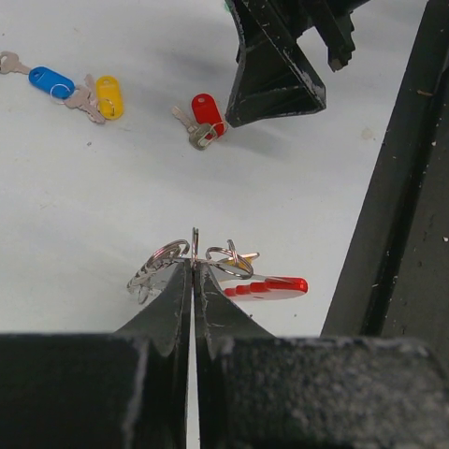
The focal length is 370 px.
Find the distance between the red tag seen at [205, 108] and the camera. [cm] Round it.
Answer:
Close to 34 centimeters.
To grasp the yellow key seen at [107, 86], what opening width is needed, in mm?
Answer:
roughly 21 millimeters
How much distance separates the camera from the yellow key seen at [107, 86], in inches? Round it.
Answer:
Close to 13 inches.
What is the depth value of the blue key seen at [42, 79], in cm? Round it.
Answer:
About 34 centimeters from the camera.
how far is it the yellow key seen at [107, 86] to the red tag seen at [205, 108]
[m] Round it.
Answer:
0.09 meters or so.
